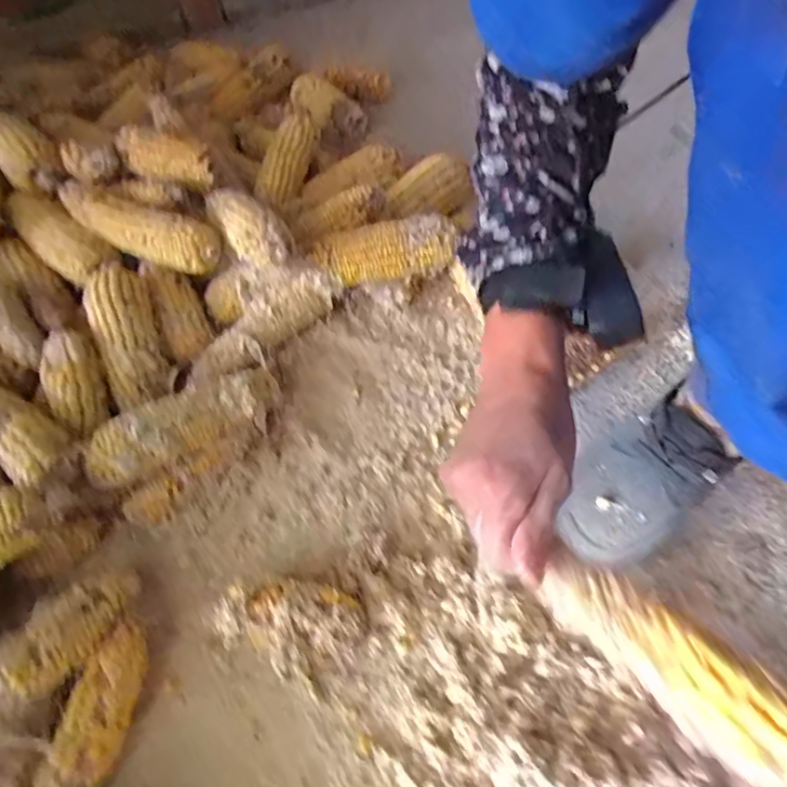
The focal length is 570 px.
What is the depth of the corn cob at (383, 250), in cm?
58.3
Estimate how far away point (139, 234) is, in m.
0.559
